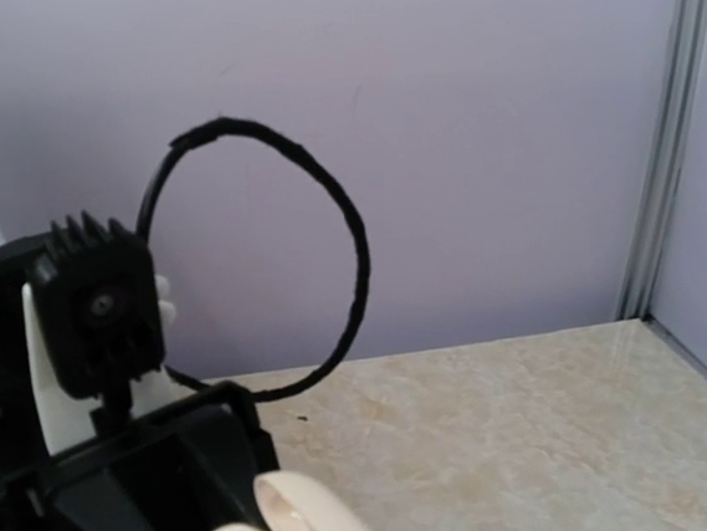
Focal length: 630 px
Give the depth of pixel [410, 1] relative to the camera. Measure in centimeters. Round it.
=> ~62 centimeters.
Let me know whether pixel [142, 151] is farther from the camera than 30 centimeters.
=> Yes.
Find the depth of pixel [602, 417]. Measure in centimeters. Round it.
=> ~65 centimeters.
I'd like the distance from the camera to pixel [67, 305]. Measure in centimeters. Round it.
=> ~17 centimeters.
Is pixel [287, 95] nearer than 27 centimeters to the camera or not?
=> No.
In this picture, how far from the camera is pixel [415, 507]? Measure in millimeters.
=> ~537 millimeters.
